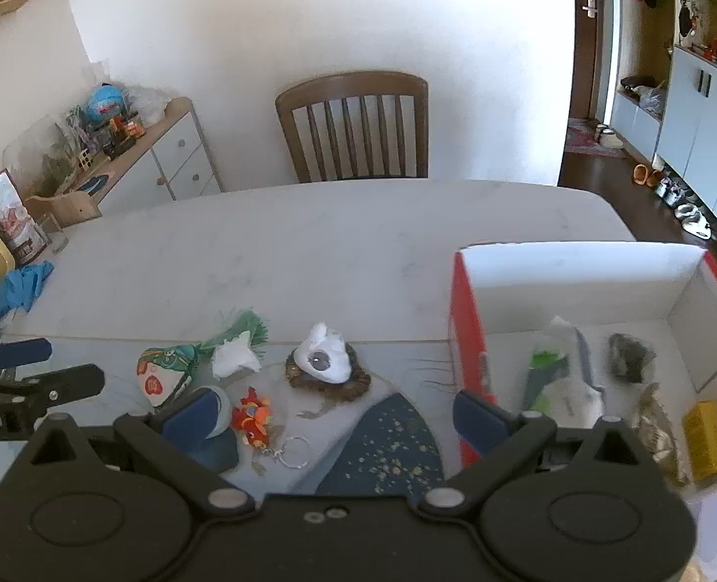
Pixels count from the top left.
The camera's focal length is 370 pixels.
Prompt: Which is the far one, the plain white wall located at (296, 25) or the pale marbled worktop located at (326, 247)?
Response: plain white wall

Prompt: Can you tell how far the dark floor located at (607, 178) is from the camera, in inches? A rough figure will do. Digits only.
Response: 74

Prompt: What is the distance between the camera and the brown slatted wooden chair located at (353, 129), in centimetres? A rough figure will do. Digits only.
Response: 110

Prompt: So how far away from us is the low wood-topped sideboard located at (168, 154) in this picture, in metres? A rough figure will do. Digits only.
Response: 0.95

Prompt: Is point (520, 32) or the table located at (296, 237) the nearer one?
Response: table located at (296, 237)

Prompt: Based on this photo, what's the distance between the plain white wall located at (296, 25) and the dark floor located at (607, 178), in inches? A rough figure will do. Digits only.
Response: 81

